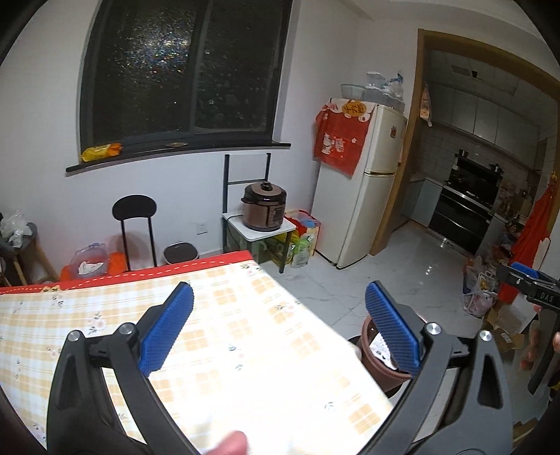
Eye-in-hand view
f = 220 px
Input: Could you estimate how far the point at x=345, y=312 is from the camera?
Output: approximately 1.39 meters
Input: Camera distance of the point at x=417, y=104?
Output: approximately 1.34 meters
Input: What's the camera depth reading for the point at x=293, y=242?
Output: approximately 1.73 meters
